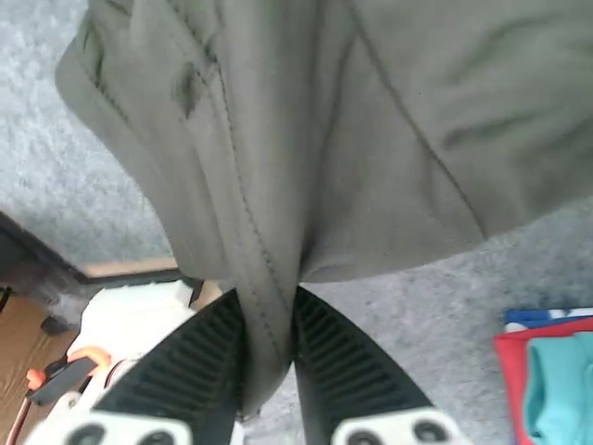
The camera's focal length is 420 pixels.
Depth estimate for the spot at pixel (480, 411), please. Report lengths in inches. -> approx. 10.6in
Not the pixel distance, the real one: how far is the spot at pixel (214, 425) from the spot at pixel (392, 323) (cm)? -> approx. 16.7cm
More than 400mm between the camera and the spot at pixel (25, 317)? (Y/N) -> N
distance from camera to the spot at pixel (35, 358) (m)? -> approx. 0.260m
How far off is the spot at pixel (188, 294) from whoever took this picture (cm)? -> approx. 22.9cm
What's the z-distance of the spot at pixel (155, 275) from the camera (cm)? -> approx. 23.0cm
